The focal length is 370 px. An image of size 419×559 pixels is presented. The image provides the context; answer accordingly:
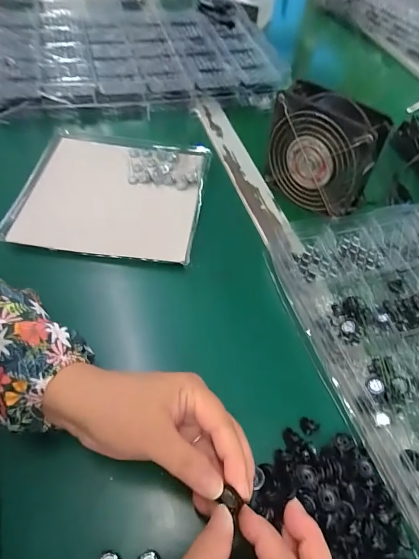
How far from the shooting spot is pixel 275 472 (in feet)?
0.844

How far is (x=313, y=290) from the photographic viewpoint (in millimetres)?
362

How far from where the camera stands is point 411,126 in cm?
58.2

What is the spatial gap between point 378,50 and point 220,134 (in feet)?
1.795

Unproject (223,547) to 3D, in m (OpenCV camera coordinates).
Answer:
(0.007, 0.139, 0.171)

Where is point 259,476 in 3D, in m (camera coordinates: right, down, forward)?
(0.038, 0.151, 0.257)

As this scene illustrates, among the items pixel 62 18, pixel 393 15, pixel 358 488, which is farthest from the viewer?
pixel 393 15

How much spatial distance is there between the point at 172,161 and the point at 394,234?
0.289m

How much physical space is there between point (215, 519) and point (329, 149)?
379 millimetres

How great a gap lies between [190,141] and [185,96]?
104 millimetres

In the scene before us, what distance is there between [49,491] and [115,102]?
51.0cm

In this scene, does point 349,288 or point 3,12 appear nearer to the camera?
point 349,288

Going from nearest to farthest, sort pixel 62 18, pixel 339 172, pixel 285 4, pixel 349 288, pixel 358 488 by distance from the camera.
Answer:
pixel 358 488 → pixel 349 288 → pixel 339 172 → pixel 62 18 → pixel 285 4

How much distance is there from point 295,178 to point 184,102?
22.6 cm

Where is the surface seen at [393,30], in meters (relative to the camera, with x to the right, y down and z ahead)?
(0.386, -0.505, 0.827)

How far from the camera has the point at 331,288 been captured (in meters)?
0.364

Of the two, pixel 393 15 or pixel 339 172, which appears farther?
pixel 393 15

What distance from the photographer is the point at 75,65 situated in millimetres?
600

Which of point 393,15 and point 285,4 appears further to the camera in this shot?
point 285,4

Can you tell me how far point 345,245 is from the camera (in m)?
0.404

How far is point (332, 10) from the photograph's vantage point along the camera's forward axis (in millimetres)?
948

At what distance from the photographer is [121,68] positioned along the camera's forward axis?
2.055ft

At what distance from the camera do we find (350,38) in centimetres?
95.5
